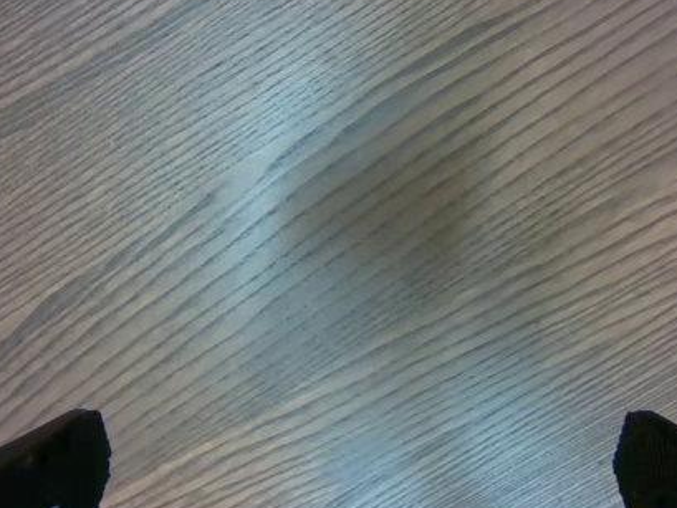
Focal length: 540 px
Please report the distance between the lens and the surface at (x=603, y=257). Report lengths in inches.
11.6 inches
Find the distance between the surface at (x=47, y=215) and the camera. Report lengths in inches.
11.6 inches
What is the depth value of the surface at (x=416, y=488)? Report lengths in inches.
12.8 inches
Depth of the surface at (x=586, y=303) from the viewer? Report lengths in inches.
11.8 inches
Tell me the distance from the viewpoint to the surface at (x=446, y=235). Report lengths in inches.
11.5 inches
What's the z-distance of the surface at (x=98, y=376) from the camera? Report lengths in inches.
12.3 inches
depth from camera for the surface at (x=360, y=143)
Report lengths in inches.
11.2 inches
Straight-line distance, the surface at (x=603, y=257) to the surface at (x=360, y=143)? Report lengths in inches.
5.9 inches
